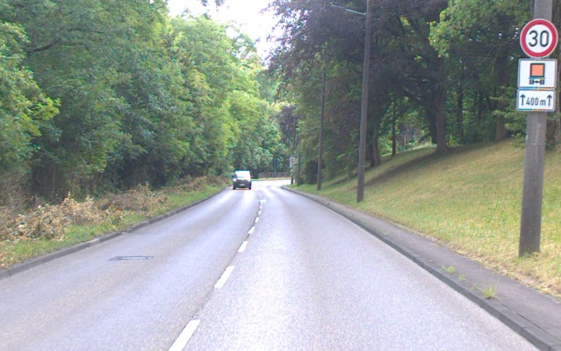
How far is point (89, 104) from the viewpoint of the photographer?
30493 mm

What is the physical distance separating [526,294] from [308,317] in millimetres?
2967

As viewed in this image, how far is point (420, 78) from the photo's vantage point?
5947 cm

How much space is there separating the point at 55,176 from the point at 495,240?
1876cm

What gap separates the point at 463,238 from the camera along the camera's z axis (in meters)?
19.9

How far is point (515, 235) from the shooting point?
18.1 metres

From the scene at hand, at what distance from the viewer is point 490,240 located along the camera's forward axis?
59.8 ft

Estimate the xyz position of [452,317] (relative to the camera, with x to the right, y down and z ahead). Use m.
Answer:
(1.89, 1.48, 10.29)

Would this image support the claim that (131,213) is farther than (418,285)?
Yes

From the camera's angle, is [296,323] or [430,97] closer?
[296,323]

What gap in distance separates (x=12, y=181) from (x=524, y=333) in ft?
66.7

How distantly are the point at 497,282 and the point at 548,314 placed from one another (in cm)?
288

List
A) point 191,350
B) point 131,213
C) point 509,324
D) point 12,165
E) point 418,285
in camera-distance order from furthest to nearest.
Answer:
1. point 131,213
2. point 12,165
3. point 418,285
4. point 509,324
5. point 191,350

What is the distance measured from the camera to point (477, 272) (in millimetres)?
14124

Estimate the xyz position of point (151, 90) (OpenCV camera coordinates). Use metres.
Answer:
(-5.99, -3.76, 44.50)

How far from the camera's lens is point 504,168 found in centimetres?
3797

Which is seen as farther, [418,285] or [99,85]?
[99,85]

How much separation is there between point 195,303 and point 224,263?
17.2ft

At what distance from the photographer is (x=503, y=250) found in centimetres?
1666

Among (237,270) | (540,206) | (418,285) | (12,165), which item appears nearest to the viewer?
(418,285)

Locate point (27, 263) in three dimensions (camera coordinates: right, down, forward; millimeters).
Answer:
(-4177, 1381, 15888)

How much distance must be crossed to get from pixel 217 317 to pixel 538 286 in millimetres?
4554

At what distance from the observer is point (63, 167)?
1301 inches
